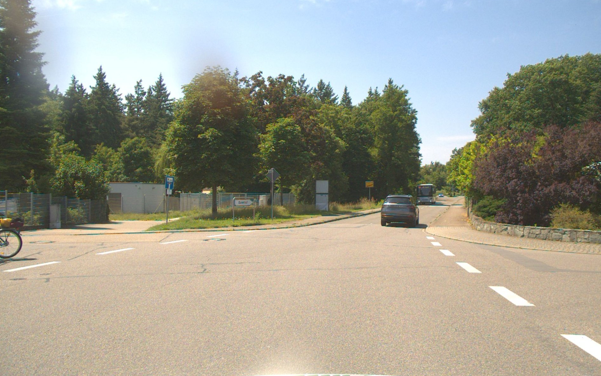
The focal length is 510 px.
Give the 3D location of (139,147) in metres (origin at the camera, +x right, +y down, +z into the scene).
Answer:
(-24.32, -5.86, 77.72)

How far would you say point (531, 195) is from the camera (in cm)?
2100

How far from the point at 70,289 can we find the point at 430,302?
553 centimetres

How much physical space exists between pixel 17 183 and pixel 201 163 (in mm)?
10160

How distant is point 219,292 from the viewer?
781 cm

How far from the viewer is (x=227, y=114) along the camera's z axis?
34.0 metres

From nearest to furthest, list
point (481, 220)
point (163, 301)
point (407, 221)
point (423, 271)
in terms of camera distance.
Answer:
point (163, 301) → point (423, 271) → point (481, 220) → point (407, 221)

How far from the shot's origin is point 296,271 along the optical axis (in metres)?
9.89

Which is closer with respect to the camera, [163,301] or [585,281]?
[163,301]

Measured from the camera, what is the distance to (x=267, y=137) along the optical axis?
132 feet

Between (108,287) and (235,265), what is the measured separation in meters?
3.01

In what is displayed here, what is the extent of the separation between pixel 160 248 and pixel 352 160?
65842mm

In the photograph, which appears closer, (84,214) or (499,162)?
(499,162)

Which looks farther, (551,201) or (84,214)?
(84,214)

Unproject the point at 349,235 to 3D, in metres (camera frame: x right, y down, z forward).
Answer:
(1.81, 1.69, 19.17)

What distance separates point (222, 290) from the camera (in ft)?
25.9

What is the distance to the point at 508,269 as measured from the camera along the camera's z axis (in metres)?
10.4

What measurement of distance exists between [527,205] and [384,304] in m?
15.8

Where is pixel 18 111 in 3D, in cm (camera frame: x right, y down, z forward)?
(-1519, -396, 2783)

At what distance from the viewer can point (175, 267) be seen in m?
10.4

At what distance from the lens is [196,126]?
107 ft

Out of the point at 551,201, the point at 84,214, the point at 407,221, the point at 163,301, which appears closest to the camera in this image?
the point at 163,301

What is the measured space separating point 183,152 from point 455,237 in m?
19.1
